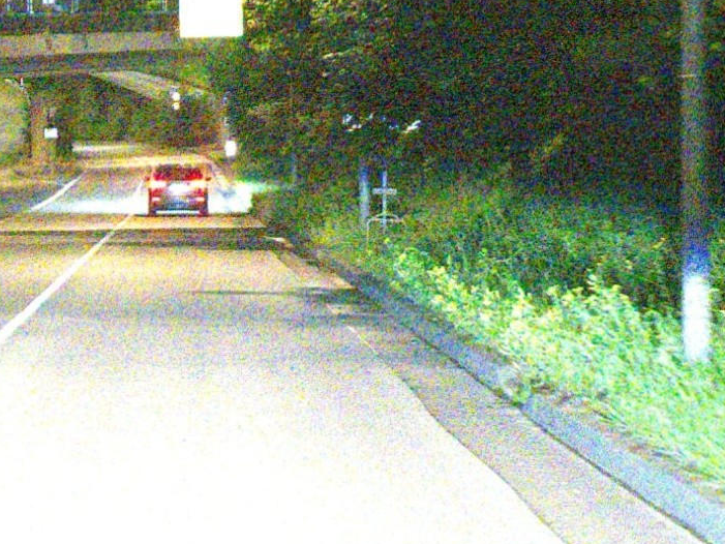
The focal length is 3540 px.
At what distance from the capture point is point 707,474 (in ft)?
52.3

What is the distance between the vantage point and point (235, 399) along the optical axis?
76.3 ft

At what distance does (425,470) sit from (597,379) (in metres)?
3.22

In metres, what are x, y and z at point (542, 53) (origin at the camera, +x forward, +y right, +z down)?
(43.45, 2.20, -2.65)

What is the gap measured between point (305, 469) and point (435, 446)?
5.34 feet

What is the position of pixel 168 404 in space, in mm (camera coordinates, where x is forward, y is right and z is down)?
(22661, -1244, 843)

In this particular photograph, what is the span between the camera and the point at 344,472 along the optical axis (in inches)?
701

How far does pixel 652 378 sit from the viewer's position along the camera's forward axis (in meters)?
19.2

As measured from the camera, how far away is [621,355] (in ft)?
67.9

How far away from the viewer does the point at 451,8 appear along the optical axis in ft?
145

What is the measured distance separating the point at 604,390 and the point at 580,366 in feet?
2.71

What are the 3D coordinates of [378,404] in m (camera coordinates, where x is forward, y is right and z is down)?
(22.94, 0.10, 0.85)

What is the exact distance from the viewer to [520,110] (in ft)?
145

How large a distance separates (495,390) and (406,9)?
22351mm

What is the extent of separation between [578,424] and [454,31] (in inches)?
952

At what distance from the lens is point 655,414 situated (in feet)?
60.2

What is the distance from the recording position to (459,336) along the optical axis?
30.5 meters
